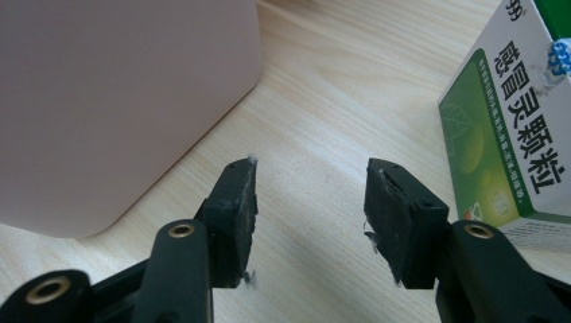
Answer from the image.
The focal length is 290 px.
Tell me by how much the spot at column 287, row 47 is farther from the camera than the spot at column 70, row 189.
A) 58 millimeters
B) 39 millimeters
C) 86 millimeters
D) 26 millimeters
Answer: C)
